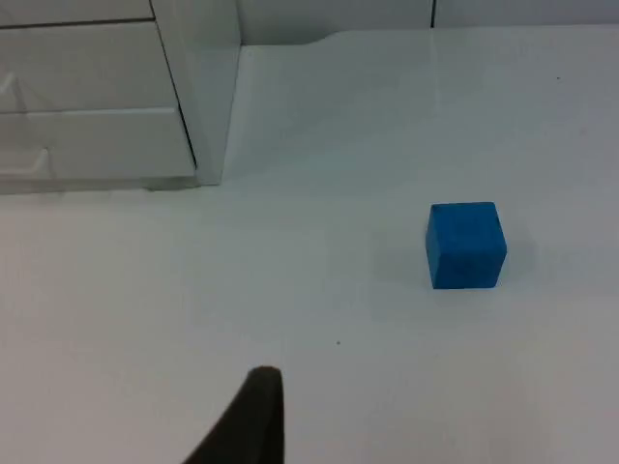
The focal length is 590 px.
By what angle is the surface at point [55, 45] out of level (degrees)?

90

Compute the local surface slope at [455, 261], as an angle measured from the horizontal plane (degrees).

89

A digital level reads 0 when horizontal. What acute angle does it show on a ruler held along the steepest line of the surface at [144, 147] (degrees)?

89

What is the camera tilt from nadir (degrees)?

42

